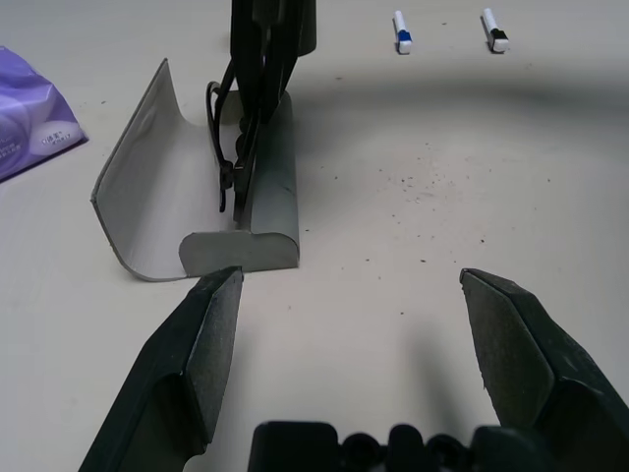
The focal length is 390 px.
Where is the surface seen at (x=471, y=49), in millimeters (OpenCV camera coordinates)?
(146, -176, 359)

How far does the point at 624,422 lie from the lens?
0.203ft

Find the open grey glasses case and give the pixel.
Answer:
(167, 196)

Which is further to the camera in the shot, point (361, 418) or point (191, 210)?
point (191, 210)

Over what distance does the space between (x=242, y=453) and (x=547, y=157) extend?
23.4 cm

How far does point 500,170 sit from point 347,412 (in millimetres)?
170

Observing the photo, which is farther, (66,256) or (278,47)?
(66,256)

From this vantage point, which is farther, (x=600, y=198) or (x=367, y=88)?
(x=367, y=88)

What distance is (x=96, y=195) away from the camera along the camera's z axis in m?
0.167

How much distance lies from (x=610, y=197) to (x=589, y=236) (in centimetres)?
3.8

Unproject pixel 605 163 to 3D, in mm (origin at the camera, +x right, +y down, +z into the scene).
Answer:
(174, -44, 228)

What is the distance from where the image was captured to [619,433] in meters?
0.061

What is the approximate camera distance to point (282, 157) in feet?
0.715

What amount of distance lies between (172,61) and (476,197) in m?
0.334

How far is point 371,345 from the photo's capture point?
15.9 cm

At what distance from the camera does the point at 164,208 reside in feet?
0.755

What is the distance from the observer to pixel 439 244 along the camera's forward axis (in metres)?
0.194

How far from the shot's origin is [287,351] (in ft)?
0.526
